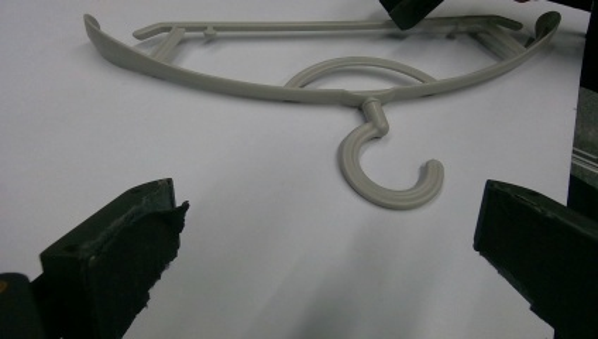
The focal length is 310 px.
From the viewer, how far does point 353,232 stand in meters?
0.17

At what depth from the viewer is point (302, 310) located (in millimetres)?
147

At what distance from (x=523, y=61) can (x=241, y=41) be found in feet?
0.88

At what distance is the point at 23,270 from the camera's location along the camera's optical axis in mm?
150

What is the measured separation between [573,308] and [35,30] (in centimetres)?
39.8

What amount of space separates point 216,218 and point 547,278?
0.483ft

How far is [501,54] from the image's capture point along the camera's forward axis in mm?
296

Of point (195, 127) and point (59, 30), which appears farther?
point (59, 30)

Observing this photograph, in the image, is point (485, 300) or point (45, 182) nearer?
point (485, 300)

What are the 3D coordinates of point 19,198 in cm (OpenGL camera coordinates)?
(-16.1, -1.6, -17.5)

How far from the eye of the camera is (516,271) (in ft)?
0.25

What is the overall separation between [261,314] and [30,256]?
0.12m

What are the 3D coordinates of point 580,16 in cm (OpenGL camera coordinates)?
(32.0, 17.4, -34.7)

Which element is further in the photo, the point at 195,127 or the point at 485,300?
the point at 195,127

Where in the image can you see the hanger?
[367,99]

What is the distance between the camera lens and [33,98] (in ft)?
0.74

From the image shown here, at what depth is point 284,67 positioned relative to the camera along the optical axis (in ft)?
0.87

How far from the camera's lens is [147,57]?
24.0cm
